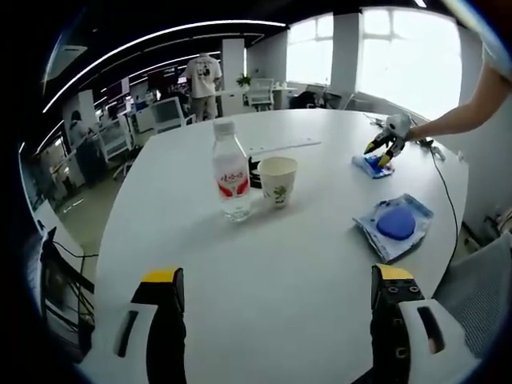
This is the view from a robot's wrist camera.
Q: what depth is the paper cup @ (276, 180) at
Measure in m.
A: 0.281 m.
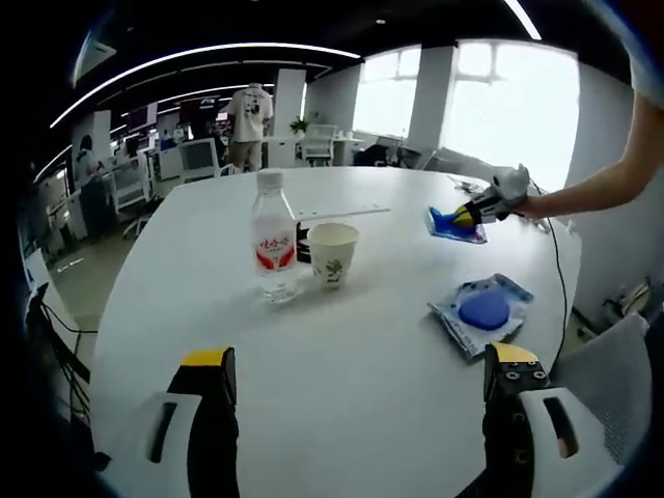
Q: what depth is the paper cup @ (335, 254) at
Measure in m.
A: 0.290 m.
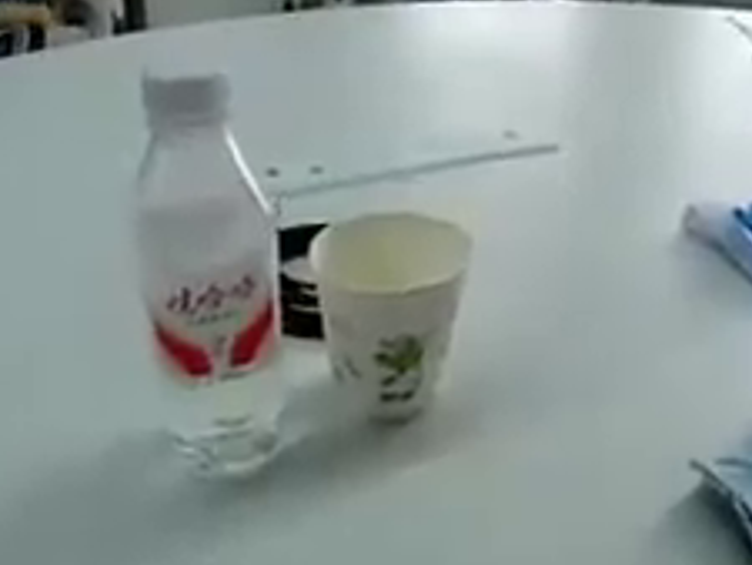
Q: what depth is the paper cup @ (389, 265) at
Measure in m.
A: 0.327 m.
